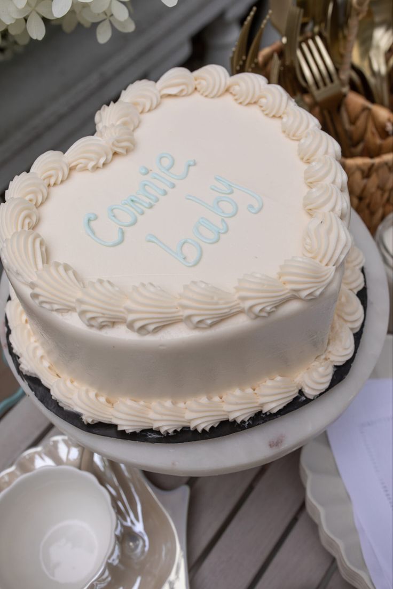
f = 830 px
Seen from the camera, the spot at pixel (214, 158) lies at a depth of 53.5 cm.
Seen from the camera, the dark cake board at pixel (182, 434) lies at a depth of 50.2 cm.
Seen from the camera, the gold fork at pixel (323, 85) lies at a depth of 68.9 cm.
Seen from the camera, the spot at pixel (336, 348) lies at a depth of 53.1 cm.
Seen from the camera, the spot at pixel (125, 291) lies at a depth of 47.9 cm.
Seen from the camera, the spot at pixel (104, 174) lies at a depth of 53.3 cm.
